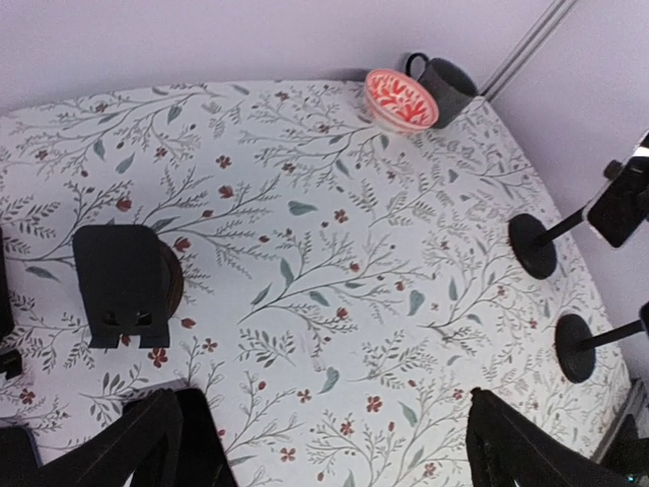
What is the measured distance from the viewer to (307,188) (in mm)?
384

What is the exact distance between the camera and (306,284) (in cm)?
33.1

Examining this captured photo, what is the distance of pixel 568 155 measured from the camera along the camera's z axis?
22.46 inches

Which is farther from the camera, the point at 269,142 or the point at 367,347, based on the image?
the point at 269,142

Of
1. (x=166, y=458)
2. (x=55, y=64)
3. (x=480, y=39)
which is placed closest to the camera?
(x=166, y=458)

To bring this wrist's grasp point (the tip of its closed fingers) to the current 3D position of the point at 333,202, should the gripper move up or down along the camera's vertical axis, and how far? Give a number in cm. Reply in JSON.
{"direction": "up", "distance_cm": 9.3}

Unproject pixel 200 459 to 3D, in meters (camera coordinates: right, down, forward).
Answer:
(-0.094, 0.171, 0.220)

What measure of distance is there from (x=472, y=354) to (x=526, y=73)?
617 mm

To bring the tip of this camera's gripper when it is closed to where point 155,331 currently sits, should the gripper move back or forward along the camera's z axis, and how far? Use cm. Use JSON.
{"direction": "forward", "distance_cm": 15.4}

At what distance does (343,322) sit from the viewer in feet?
1.070

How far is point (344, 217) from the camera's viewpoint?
15.07 inches

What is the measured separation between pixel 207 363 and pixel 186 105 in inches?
11.81

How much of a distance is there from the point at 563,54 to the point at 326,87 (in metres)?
0.511

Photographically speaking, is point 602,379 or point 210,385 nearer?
point 210,385

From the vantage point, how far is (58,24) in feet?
0.810

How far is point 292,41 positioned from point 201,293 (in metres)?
0.350

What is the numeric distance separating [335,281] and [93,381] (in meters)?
0.244

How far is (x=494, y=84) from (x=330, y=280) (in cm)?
64.1

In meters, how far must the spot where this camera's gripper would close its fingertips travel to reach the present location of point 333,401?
0.215

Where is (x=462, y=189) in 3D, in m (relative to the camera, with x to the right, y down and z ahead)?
(0.211, -0.074, 0.484)

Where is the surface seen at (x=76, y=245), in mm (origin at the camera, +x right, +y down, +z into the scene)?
(-173, 4, 203)

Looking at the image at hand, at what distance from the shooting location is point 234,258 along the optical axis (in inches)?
12.50

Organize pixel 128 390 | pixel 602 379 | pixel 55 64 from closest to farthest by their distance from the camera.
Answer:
pixel 128 390
pixel 55 64
pixel 602 379

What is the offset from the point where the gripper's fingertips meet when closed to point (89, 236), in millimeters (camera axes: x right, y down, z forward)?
(-162, -53, 111)

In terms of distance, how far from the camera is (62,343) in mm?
226

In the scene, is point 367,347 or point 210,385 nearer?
point 210,385

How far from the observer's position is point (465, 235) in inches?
17.38
